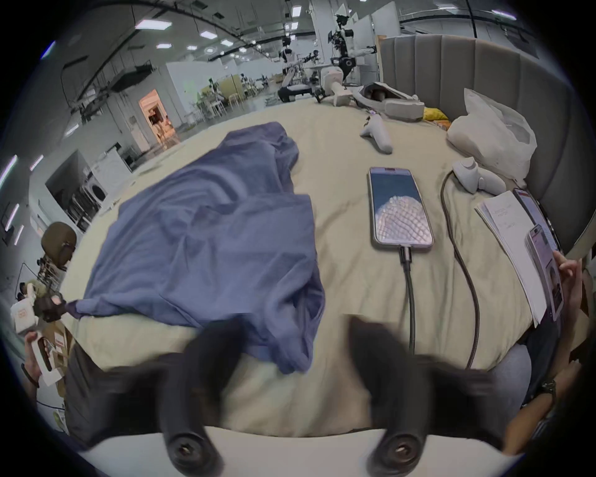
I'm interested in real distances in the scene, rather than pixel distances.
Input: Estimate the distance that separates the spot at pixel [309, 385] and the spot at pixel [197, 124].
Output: 6596 mm.
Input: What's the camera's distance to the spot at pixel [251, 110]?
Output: 3432 mm.
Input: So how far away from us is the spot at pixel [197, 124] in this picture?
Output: 4347 mm.
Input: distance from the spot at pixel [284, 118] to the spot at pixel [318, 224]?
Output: 536 mm.
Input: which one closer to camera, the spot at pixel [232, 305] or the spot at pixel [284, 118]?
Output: The spot at pixel [232, 305].
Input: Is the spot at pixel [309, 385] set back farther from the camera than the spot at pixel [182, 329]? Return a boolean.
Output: False
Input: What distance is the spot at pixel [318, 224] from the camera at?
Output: 213 mm.
